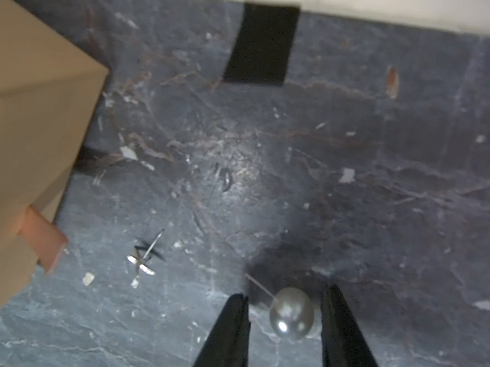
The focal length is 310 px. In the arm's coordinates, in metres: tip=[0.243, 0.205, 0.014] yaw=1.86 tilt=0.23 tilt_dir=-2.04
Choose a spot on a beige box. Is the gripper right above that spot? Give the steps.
Beige box: pixel (37, 81)
Going straight down, the gripper lands at: (283, 319)
Gap right in the image: about -0.047 m
Gap up in the image: about 0.068 m
Image right, in the arm's axes = (cos(yaw), sin(yaw)) = (cos(1.86), sin(1.86)) = (-0.285, 0.958)
Image up, in the arm's axes = (-sin(yaw), cos(yaw)) = (-0.958, -0.285)
Move = gap right * image right + gap up * image up = -0.047 * (-0.285, 0.958) + 0.068 * (-0.958, -0.285) = (-0.052, -0.064) m
Target = tip + move = (0.243, 0.205) + (-0.052, -0.064) = (0.191, 0.141) m
Distance to move = sqrt((-0.052)^2 + (-0.064)^2) = 0.082 m
Lined up (within 0.02 m)? 0.082 >= 0.02, so no
